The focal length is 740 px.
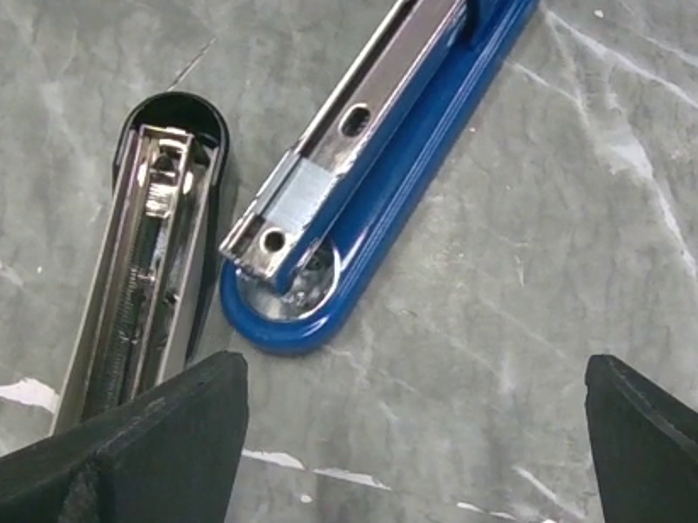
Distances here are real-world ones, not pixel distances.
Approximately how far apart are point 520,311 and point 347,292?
0.05m

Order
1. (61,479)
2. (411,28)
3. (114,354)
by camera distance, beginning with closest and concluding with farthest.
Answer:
(61,479) < (114,354) < (411,28)

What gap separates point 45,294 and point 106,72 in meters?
0.07

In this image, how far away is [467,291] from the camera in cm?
21.3

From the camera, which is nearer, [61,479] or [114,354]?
[61,479]

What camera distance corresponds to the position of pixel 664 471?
0.299 ft

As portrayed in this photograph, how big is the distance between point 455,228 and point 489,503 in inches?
3.14

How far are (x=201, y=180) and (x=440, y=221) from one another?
6.9 cm

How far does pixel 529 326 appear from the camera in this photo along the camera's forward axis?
8.31 inches

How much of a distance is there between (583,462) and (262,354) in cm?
9.7

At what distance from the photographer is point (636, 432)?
10.5cm

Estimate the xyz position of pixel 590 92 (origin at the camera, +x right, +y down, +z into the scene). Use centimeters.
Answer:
(7.5, -5.3, 22.3)

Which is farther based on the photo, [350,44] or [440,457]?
[350,44]

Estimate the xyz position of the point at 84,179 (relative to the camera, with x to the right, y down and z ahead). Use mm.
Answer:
(-75, -23, 221)

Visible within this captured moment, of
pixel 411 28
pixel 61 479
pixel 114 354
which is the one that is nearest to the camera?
pixel 61 479

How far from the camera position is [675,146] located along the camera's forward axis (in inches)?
8.64

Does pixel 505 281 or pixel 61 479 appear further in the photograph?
pixel 505 281

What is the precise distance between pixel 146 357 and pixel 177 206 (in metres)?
0.04

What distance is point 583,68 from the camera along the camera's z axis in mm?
224

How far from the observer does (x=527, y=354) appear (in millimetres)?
210

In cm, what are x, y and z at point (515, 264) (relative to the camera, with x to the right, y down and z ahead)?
(5.0, 0.1, 21.4)

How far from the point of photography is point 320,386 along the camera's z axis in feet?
0.69

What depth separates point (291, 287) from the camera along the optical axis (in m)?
0.21
